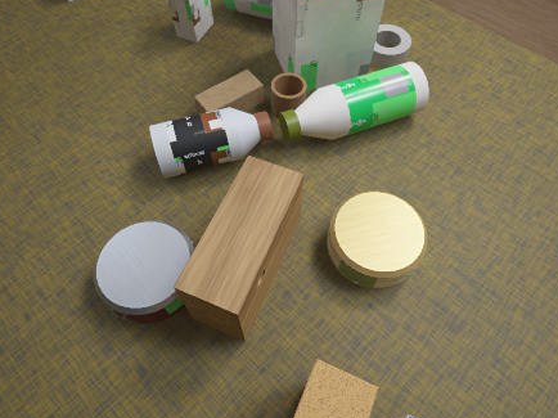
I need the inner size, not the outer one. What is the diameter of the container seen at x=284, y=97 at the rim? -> 3.1cm
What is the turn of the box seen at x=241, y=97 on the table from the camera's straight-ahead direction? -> 53°
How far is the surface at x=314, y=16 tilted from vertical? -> 0°
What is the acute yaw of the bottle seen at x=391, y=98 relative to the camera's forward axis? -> 68°
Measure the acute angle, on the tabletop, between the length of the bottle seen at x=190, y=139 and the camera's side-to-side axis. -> 18°
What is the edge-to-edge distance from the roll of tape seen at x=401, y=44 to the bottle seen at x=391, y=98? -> 3.8cm
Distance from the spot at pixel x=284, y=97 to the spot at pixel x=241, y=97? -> 5.0cm
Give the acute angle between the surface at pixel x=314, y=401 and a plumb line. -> 90°
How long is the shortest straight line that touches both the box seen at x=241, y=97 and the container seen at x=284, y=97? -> 1.1cm
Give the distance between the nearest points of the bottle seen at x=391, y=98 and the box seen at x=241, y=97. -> 4.9cm
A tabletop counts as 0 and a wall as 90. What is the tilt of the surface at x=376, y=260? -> 0°
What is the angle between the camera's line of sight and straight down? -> 30°
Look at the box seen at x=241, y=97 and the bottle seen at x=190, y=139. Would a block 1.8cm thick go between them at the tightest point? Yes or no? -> No
